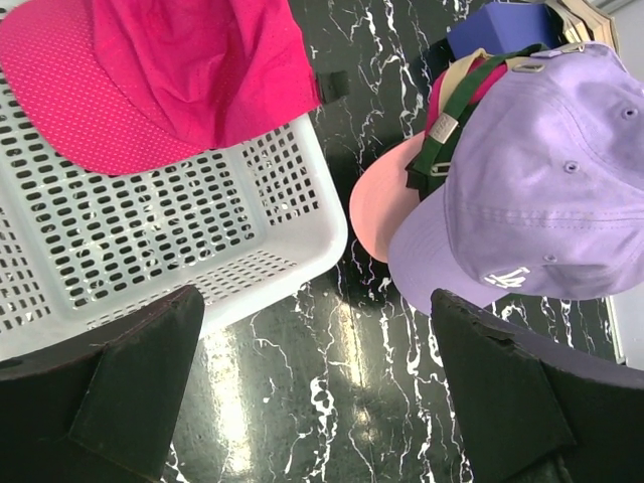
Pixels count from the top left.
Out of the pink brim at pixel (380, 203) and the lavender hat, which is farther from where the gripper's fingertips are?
pink brim

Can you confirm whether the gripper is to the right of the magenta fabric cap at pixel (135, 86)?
yes

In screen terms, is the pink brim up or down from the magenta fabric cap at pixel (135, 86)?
down

